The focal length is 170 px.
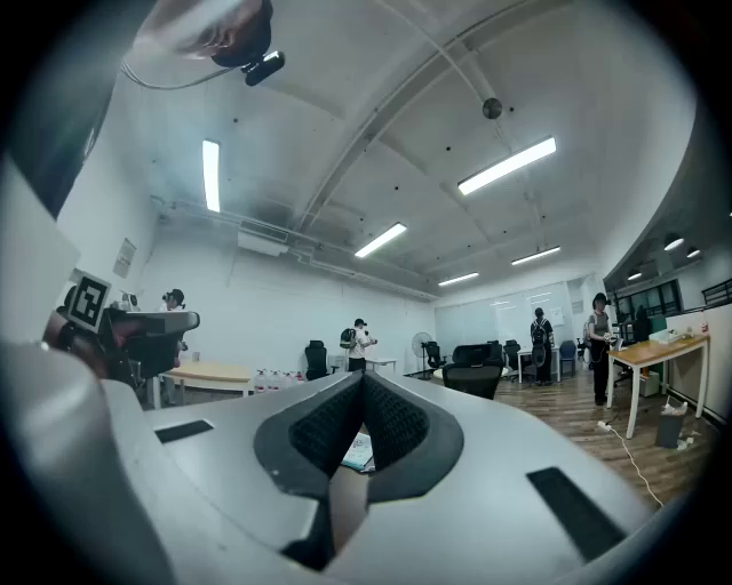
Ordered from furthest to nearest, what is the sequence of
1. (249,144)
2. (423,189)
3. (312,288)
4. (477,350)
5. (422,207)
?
1. (312,288)
2. (422,207)
3. (423,189)
4. (249,144)
5. (477,350)

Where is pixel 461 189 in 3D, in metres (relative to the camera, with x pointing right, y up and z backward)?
(1.138, 1.192, -1.734)

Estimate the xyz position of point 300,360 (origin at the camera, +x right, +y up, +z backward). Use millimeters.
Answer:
(-1429, -1561, -3483)

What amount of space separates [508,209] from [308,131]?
13.462 ft

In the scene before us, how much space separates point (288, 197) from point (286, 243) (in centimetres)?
95.5

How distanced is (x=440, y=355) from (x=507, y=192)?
5.186m

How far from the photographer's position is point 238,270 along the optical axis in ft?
10.344

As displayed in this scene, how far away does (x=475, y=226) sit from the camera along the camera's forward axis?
369.1 cm

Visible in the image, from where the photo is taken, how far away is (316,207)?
3.132m

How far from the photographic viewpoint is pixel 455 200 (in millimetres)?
2989

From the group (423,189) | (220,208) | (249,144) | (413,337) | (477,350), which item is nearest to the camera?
(477,350)

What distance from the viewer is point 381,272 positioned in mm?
5156

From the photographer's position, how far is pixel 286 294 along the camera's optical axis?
3648 millimetres

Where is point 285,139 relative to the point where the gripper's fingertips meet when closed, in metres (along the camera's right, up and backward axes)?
(-1.058, 2.035, -1.635)

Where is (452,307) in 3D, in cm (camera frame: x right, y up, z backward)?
(307.0, -66.8, -573.5)

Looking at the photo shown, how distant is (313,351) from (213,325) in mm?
2111

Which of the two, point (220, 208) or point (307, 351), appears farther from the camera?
point (307, 351)

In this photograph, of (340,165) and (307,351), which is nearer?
(340,165)

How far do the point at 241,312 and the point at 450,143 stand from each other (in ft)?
15.308

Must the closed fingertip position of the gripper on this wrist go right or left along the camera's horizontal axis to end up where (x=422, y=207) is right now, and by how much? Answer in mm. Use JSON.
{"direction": "right", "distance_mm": 1174}

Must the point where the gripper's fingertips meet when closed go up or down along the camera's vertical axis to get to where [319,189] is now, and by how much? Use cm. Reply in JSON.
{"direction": "up", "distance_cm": 163.8}

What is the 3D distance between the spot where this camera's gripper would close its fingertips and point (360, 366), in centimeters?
361.7

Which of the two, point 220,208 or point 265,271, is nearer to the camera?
point 220,208

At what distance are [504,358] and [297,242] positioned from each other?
19.746 ft

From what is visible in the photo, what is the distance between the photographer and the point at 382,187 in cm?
283.7

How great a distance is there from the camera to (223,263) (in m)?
2.990

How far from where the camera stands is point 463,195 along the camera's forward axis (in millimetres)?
2854
